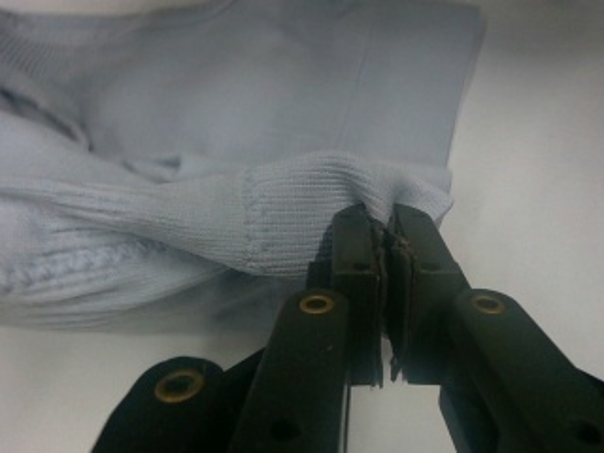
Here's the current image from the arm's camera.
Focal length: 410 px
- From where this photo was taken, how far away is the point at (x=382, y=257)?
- 3.7 in
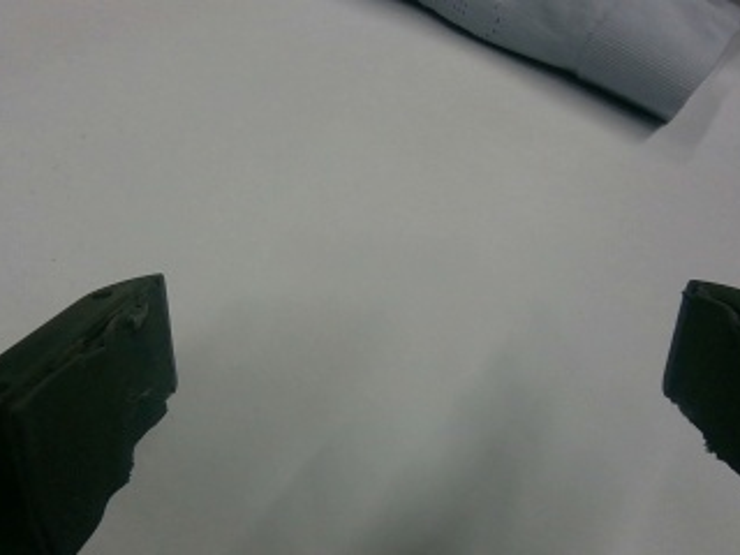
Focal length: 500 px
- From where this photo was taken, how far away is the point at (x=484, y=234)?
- 7.7 in
